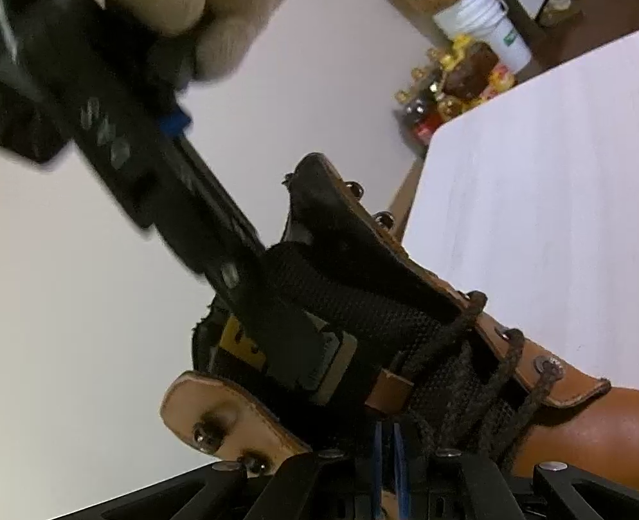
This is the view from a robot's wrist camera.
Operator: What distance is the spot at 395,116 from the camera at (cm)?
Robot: 193.4
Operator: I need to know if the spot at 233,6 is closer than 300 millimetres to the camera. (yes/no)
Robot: Yes.
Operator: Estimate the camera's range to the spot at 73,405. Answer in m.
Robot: 1.234
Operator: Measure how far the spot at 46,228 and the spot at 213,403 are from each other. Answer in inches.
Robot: 52.6
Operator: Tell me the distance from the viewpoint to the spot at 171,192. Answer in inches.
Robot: 5.1
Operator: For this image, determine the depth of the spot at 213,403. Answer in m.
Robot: 0.152
